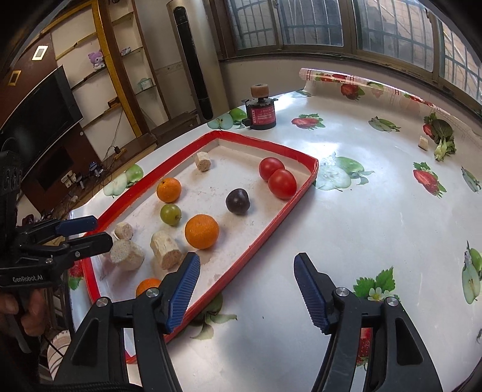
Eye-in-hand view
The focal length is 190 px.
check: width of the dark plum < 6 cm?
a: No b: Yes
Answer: b
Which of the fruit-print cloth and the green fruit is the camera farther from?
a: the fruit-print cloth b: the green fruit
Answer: b
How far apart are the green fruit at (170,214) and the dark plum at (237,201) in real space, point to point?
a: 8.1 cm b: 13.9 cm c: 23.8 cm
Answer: a
